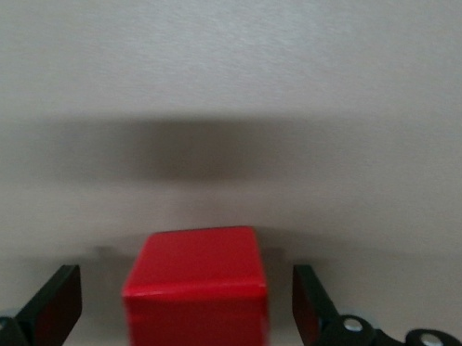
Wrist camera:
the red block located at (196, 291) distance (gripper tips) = 4.8 centimeters.
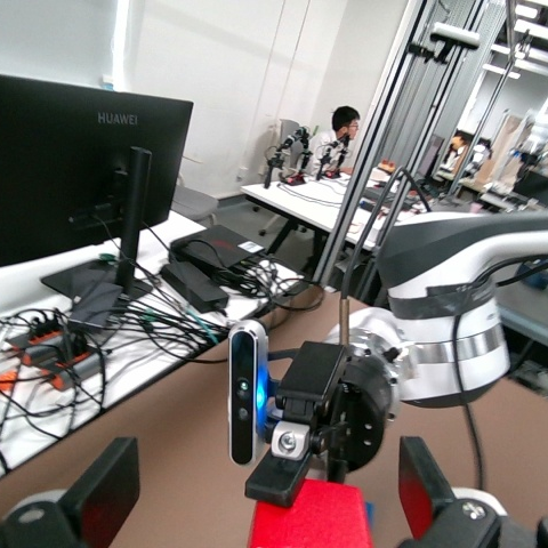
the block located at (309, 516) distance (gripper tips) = 11.1 centimeters.
